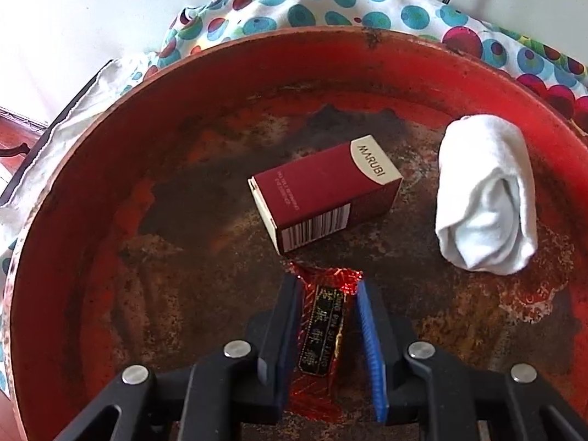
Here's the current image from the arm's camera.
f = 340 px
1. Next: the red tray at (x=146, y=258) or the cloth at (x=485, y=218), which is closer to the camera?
That would be the cloth.
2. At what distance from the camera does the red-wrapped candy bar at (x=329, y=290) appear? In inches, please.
5.2in, roughly.
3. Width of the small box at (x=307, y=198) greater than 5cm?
no
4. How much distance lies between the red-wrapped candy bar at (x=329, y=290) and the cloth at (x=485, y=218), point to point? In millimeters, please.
Looks like 69mm.
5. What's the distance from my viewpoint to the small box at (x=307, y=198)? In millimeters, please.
The small box at (x=307, y=198) sits about 140mm away.
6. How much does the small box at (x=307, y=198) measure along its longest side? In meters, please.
Looks like 0.063m.
